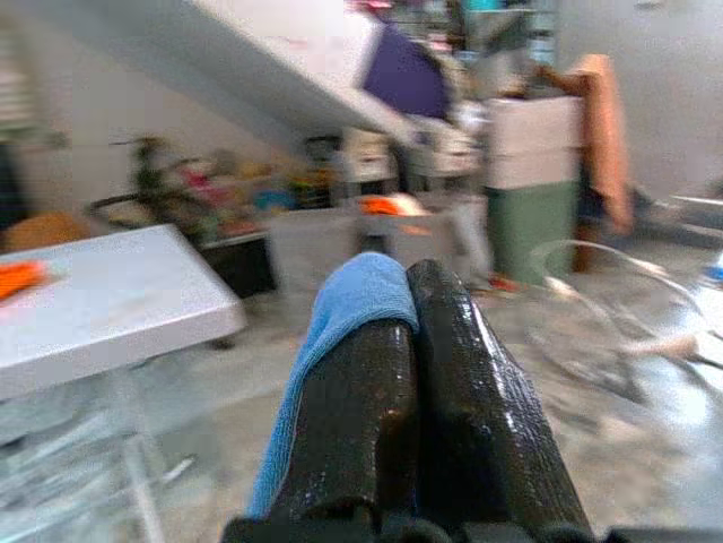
measured distance the spot at column 68, row 347 to the spot at column 449, row 324 (centimeters)	59.1
true distance the spot at column 60, row 342 to the spot at column 157, row 313 (centimeters)	11.1
Distance (the spot at column 113, row 317, the spot at column 306, row 375) (centimeters)	63.5
far object the spot at column 449, row 324 vs the spot at column 189, row 291	spot at column 189, row 291
distance camera to the spot at column 157, row 313 (centimeters)	60.6
